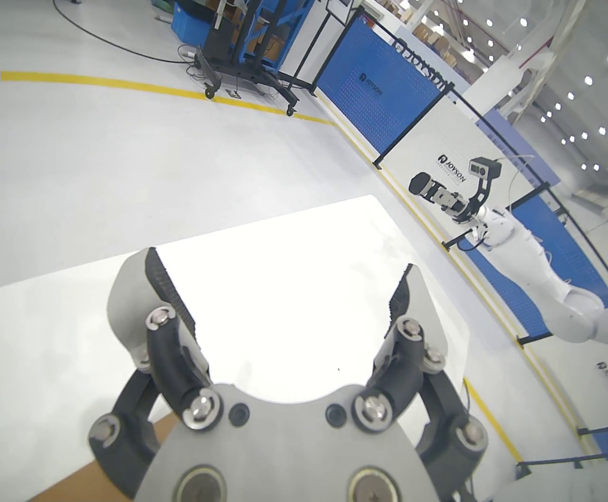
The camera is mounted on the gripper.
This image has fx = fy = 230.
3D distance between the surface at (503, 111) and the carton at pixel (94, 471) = 6.280 m
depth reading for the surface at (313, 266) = 0.474 m
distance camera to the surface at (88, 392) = 0.194 m
